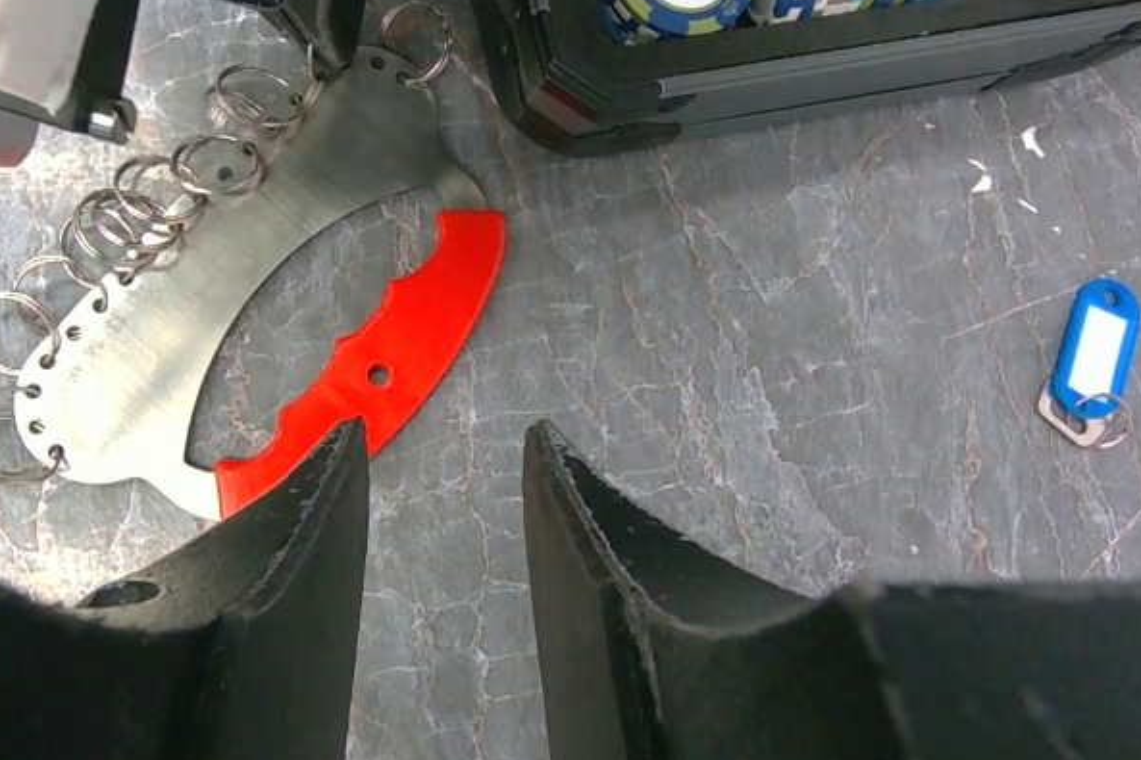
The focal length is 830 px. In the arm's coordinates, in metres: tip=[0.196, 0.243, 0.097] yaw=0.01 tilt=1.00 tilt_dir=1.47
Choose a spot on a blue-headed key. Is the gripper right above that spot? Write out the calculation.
Blue-headed key: at (1095, 353)
Where the gripper would land: (396, 433)
Gap right in the picture ≈ 0.227 m
Gap up in the picture ≈ 0.026 m
Picture right, in the arm's axes = (cos(yaw), sin(yaw)) = (cos(0.01), sin(0.01)) = (1.000, 0.010)
Picture up, in the arm's axes = (-sin(yaw), cos(yaw)) = (-0.010, 1.000)
Move = gap right × picture right + gap up × picture up = 0.227 × (1.000, 0.010) + 0.026 × (-0.010, 1.000) = (0.227, 0.028) m
New position = tip + move = (0.196, 0.243) + (0.227, 0.028) = (0.423, 0.271) m
Length of the move = √(0.227² + 0.028²) = 0.229 m
Lined up (within 0.02 m)? 0.229 ≥ 0.02, so no
